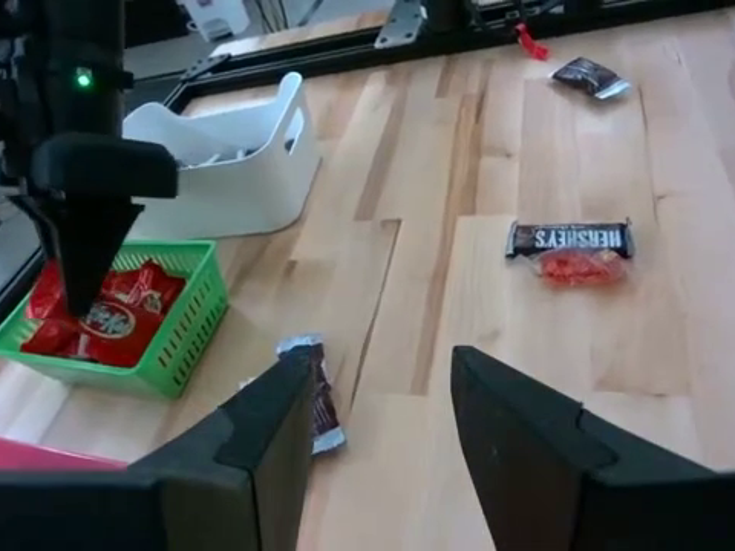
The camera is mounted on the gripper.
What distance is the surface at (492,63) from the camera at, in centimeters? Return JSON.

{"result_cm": 53.6}

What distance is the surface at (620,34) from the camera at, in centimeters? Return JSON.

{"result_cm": 51.0}

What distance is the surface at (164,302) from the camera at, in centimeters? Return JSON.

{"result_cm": 35.5}

